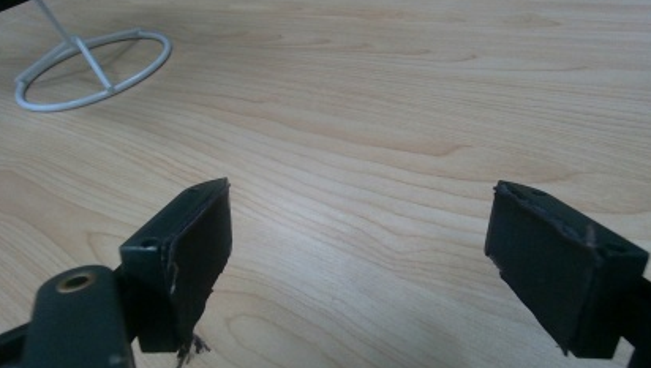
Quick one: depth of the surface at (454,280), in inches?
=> About 5.1 in.
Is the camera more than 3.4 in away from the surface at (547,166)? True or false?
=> True.
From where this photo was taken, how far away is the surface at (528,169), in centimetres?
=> Estimated at 16.3 cm.
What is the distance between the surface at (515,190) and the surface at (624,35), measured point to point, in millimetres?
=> Just about 237 mm.
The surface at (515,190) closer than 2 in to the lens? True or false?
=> False.
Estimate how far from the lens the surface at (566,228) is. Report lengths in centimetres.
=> I'd say 6.8 cm.
